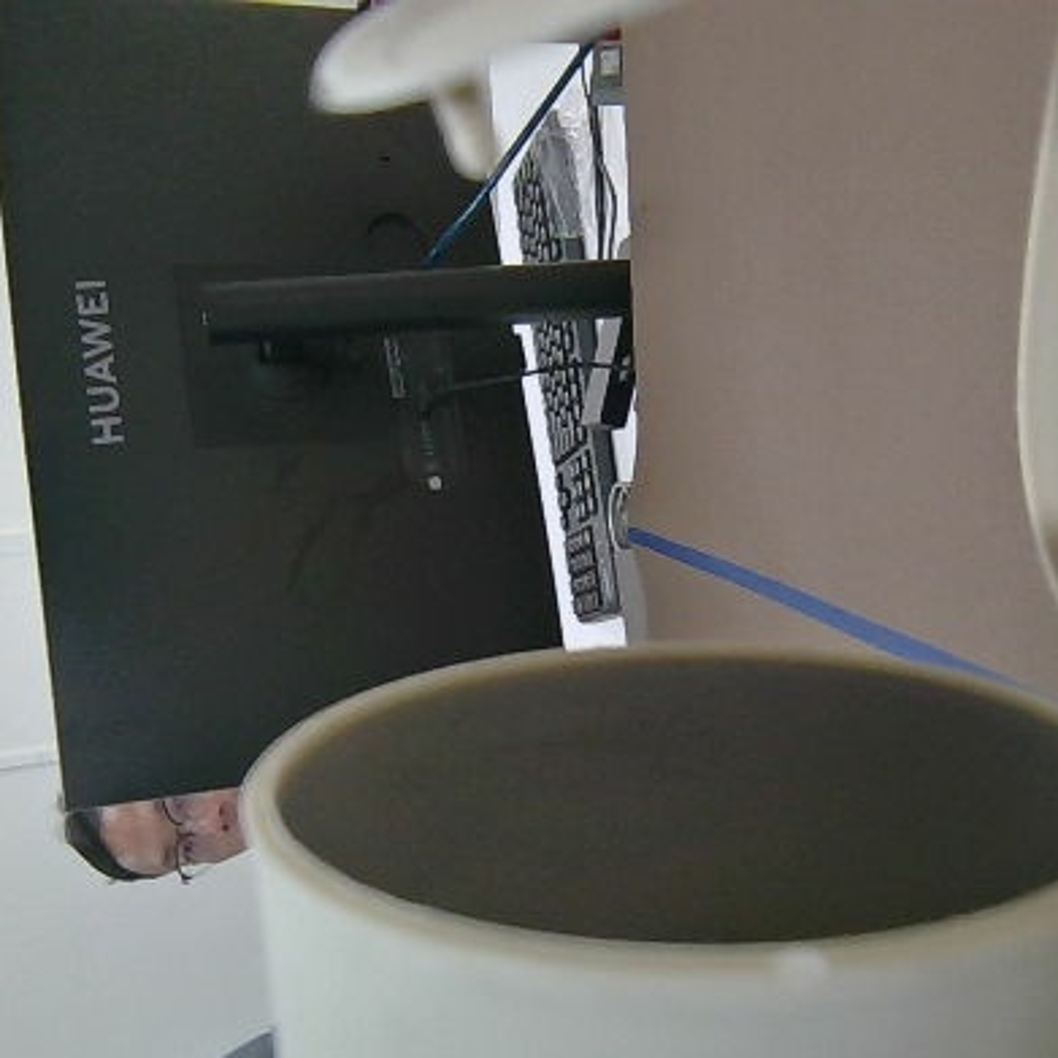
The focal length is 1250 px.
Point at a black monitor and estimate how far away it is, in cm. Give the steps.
Location: (288, 526)
Opposite edges: (23, 404), (518, 351)
Size in the image = √((518 - 23)² + (404 - 351)²) = 498 px
Real size ≈ 31.4 cm
Depth = focal length · real size / size in the image = 1250 · 31.4 / 498 = 78.8 cm
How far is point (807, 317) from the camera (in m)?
0.52
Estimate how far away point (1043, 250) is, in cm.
17.2
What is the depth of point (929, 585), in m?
0.46
